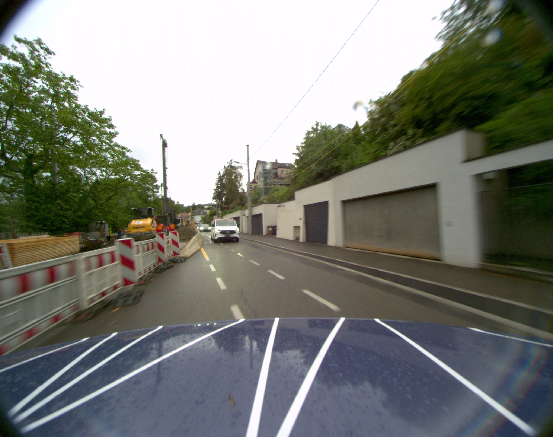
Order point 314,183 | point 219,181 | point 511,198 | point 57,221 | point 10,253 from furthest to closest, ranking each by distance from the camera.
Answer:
point 219,181 → point 314,183 → point 57,221 → point 10,253 → point 511,198

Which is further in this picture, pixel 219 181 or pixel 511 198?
pixel 219 181

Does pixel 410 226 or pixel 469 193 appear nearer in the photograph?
pixel 469 193

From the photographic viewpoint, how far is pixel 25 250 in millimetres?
7378

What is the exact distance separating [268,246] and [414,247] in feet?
25.0

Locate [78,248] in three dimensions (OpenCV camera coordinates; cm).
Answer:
(-1128, 158, 1100)

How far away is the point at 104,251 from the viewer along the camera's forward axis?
527 inches

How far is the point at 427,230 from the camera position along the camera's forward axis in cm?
585

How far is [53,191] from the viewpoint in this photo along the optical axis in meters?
14.7

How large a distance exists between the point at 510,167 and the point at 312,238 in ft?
28.4

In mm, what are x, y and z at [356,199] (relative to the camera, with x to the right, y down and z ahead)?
(3342, -895, 8262)

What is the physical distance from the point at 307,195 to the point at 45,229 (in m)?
18.1

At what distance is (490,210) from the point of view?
515cm

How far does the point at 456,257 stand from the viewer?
16.7 ft

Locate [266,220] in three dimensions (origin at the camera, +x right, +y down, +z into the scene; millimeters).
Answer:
(-1089, -43, 19317)

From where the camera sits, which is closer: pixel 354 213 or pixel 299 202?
pixel 354 213

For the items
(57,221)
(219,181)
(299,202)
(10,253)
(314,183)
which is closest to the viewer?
(10,253)

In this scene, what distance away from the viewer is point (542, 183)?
188 inches

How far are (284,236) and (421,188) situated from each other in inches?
398

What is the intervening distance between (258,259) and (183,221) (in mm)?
49123

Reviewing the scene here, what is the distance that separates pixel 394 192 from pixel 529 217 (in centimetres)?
304

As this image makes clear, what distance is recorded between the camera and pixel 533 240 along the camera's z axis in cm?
482

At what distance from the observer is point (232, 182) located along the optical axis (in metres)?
48.8
